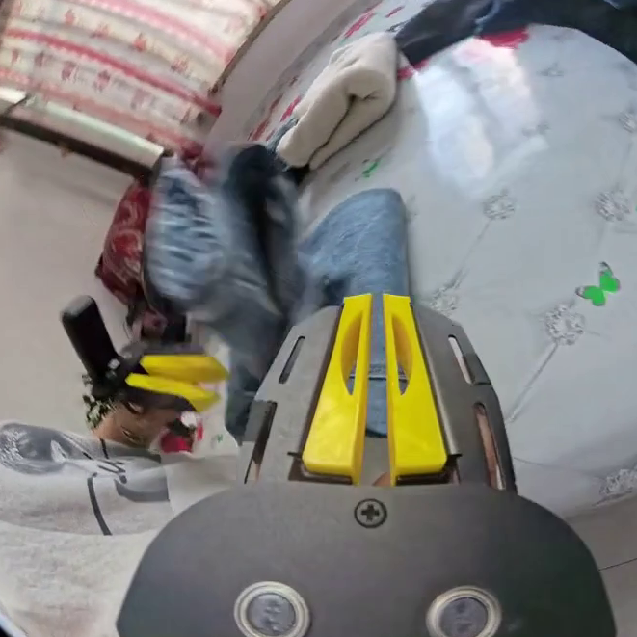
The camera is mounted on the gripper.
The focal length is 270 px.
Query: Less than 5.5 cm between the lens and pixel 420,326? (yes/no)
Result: No
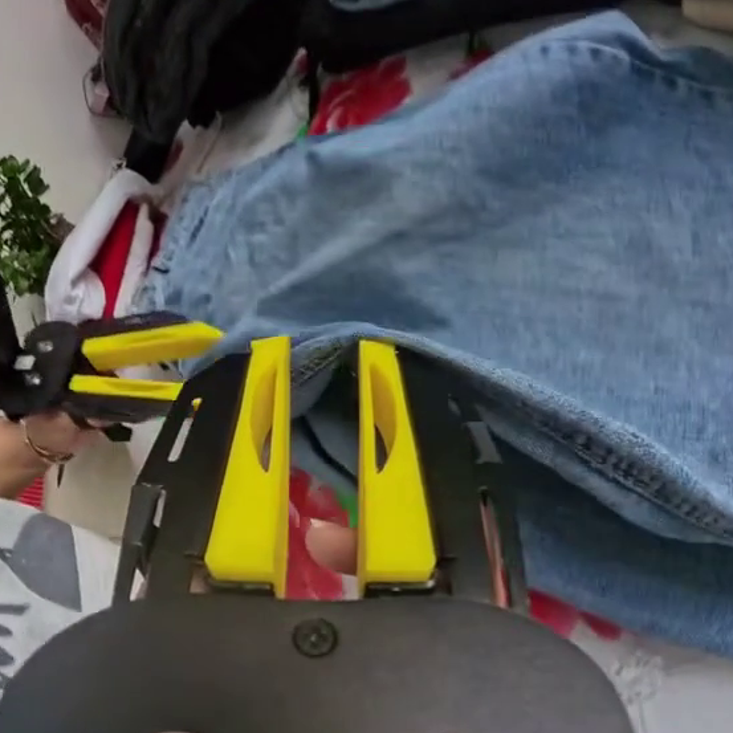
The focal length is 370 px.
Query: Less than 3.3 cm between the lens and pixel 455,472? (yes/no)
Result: No
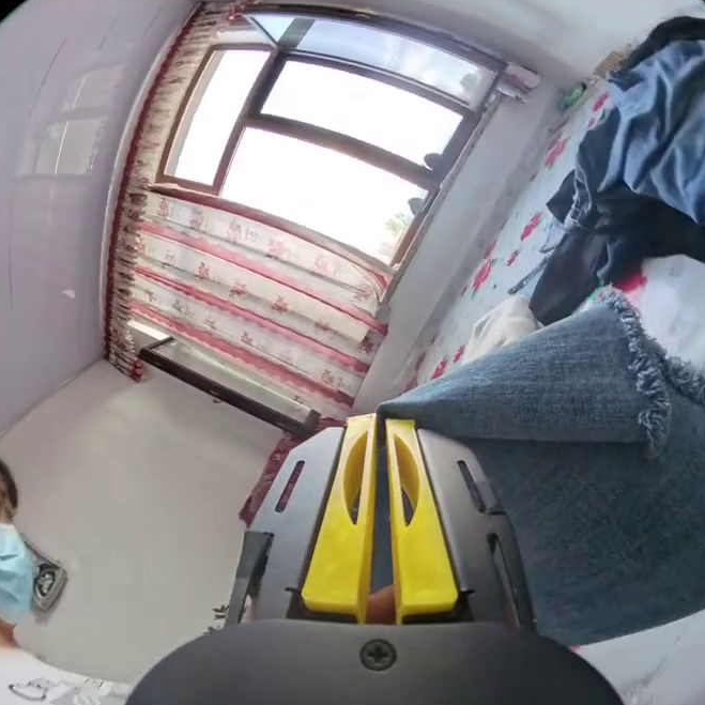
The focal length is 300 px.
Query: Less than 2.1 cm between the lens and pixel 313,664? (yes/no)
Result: No
